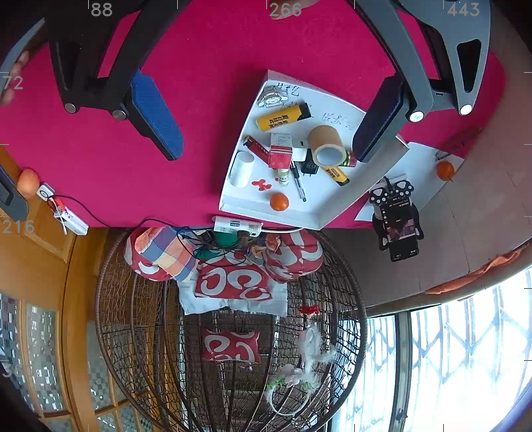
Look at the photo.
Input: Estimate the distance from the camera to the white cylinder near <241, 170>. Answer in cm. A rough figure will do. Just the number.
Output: 34
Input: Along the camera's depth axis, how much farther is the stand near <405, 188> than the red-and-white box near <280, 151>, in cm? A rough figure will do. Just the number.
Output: 8
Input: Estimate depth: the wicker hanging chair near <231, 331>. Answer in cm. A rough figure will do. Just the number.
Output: 97
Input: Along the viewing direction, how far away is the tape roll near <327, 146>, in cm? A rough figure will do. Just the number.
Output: 27
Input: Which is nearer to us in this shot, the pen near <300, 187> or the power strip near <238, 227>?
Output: pen
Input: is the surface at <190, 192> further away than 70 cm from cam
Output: nope
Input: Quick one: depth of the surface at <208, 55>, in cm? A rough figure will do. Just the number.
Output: 19
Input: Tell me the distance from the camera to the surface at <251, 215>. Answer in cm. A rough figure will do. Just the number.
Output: 46
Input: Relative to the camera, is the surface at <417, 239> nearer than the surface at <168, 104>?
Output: nope
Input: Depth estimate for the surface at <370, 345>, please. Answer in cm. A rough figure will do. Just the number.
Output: 97
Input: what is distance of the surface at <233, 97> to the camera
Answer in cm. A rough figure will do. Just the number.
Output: 25
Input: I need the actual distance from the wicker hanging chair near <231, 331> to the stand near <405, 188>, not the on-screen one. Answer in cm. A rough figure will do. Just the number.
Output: 104
